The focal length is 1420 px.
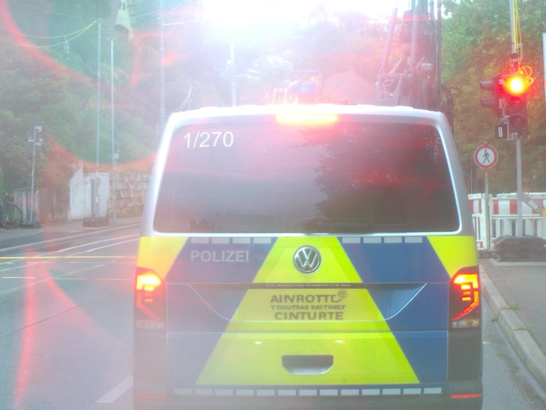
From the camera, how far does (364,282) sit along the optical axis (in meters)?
6.97

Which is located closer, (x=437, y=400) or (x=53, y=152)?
(x=437, y=400)

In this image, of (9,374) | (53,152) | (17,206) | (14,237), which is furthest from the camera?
(53,152)

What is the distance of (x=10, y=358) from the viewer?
12429 mm

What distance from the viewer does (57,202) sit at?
4338 centimetres

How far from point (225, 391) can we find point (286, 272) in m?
0.66

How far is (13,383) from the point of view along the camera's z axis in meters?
11.0

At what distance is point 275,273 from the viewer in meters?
6.99

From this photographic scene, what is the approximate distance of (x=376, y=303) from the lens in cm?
700

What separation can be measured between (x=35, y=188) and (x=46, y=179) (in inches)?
16.7

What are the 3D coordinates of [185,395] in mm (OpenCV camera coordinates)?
(-433, 935, 7023)

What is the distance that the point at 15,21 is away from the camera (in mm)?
47924

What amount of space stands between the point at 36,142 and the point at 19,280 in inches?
900

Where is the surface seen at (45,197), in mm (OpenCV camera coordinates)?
(-6508, -210, 40722)

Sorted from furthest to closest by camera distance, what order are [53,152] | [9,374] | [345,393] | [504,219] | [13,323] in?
[53,152]
[504,219]
[13,323]
[9,374]
[345,393]

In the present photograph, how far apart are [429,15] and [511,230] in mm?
31690

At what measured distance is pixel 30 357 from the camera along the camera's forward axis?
12.6 meters

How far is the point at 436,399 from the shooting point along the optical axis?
7.00 meters

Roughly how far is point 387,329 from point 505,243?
15834 mm

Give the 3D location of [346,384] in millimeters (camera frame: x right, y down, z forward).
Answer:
(364, 875, 6967)

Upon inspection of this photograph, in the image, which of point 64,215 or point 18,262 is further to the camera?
point 64,215

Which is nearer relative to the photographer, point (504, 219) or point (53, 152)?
point (504, 219)

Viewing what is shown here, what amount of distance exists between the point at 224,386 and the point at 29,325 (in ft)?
27.6
